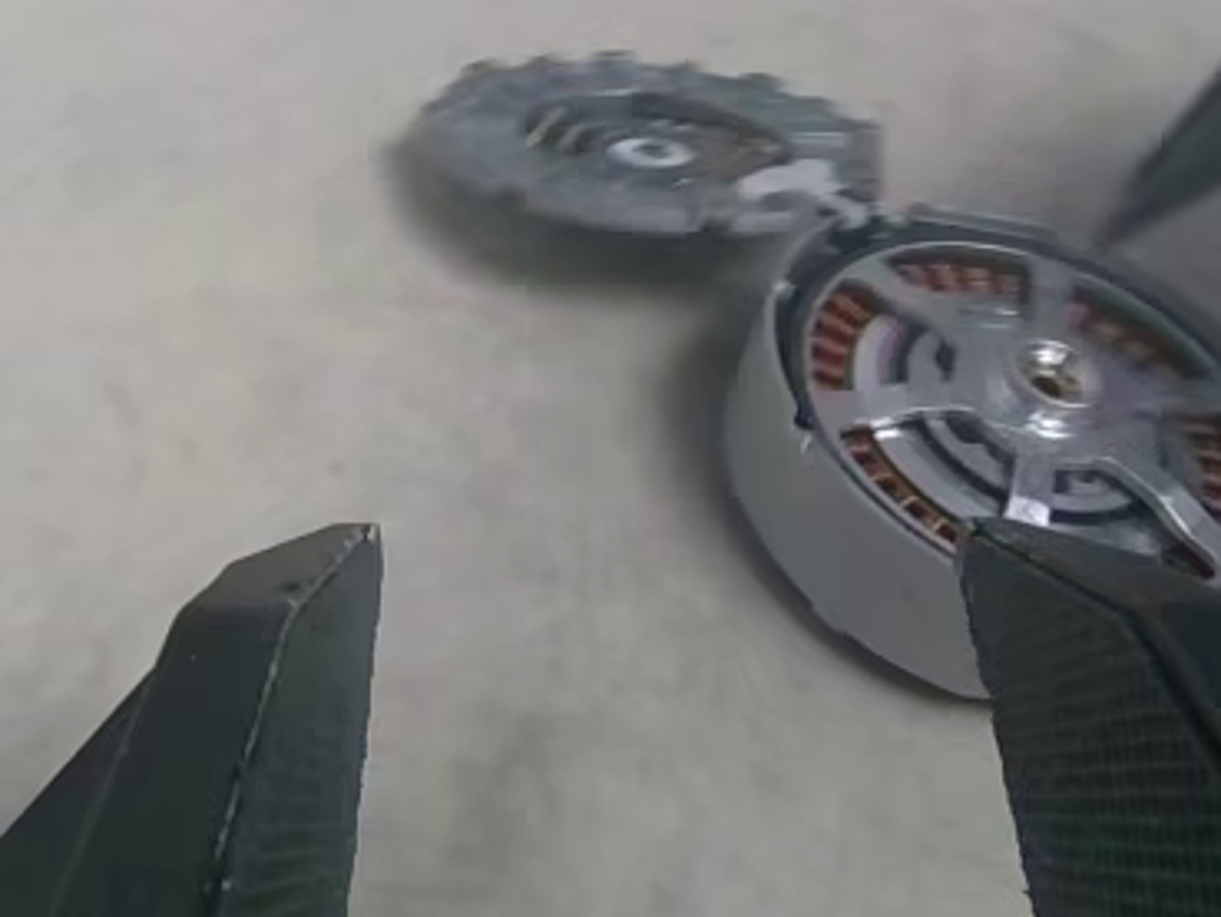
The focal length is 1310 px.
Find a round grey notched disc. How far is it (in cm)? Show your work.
Position in the image: (610, 144)
Edges: (426, 111), (877, 185)
Apparent size = √((877 − 426)² + (185 − 111)²) = 457 px
True size ≈ 8.5 cm
Distance from the camera = focal length × true size ÷ apparent size = 1310 × 8.5 ÷ 457 = 24.4 cm
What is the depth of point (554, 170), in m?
0.231
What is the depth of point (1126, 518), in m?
0.194
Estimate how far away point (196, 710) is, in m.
0.071
